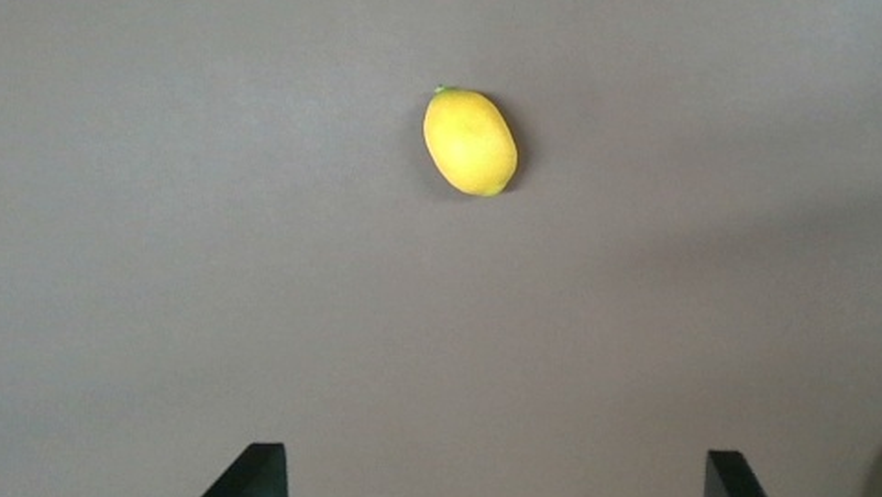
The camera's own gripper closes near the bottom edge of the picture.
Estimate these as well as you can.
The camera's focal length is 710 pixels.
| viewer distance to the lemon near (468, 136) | 20.7 inches |
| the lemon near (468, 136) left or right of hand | left |
